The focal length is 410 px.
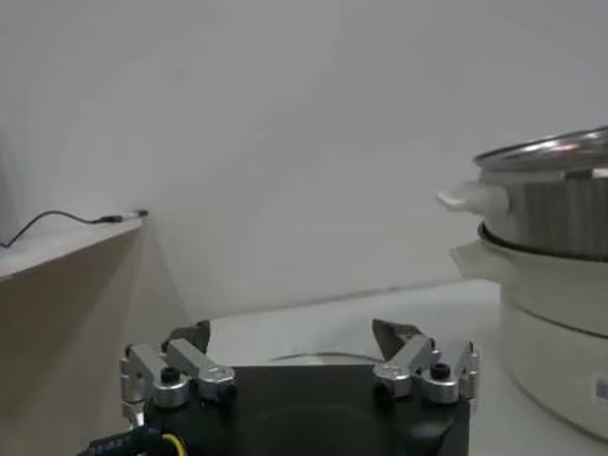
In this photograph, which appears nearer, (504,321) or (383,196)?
(504,321)

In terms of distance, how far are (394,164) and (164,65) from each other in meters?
0.42

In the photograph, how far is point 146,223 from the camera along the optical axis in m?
0.73

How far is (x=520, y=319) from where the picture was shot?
1.192 feet

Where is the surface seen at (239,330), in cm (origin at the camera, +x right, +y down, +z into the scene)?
(-10.7, 16.8, 66.3)

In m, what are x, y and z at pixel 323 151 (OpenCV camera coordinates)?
(0.031, -0.127, 0.686)

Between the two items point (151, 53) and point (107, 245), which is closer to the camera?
point (151, 53)

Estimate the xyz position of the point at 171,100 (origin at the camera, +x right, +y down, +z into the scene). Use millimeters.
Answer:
(-229, -219, 686)

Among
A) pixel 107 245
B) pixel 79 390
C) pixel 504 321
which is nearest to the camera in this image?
pixel 504 321

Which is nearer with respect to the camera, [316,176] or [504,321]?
[504,321]

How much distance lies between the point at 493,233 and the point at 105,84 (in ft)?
2.15

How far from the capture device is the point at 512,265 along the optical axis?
0.35 m

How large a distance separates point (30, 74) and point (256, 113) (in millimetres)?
422

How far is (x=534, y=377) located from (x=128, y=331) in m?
0.69

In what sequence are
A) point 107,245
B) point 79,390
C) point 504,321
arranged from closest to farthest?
1. point 504,321
2. point 107,245
3. point 79,390

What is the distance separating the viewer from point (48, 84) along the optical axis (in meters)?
0.69

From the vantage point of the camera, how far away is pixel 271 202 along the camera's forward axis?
707 mm

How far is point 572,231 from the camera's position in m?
0.29

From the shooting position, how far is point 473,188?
36.4 centimetres

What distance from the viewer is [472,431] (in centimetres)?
35.5

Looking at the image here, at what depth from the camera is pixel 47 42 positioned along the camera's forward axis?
0.68 meters

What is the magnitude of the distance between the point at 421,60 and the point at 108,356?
30.97 inches

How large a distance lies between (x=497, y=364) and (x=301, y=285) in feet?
1.17
